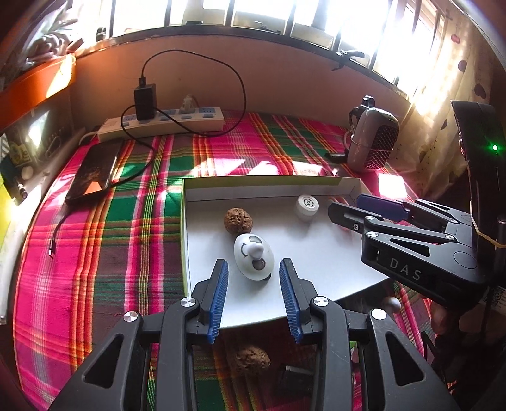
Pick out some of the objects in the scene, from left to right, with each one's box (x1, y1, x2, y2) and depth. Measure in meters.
- black smartphone: [65, 138, 124, 206]; 0.198 m
- white power strip: [97, 107, 224, 142]; 0.321 m
- black power adapter: [134, 77, 157, 121]; 0.266 m
- white shallow box: [181, 175, 386, 328]; 0.202 m
- white egg-shaped toy: [234, 233, 274, 281]; 0.162 m
- white bottle cap: [295, 195, 319, 221]; 0.217 m
- gray portable speaker: [347, 96, 399, 172]; 0.263 m

